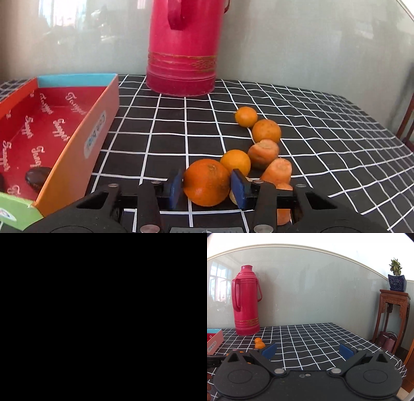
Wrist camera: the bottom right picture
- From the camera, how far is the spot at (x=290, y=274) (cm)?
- 53.9 cm
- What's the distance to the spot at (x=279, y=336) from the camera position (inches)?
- 17.0 in
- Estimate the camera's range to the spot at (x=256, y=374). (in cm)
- 4.8 cm
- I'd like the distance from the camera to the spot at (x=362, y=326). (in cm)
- 84.1 cm
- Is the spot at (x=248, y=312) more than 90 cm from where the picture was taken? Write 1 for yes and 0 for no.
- 0
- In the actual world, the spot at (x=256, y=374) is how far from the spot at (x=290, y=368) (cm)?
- 21.2 cm
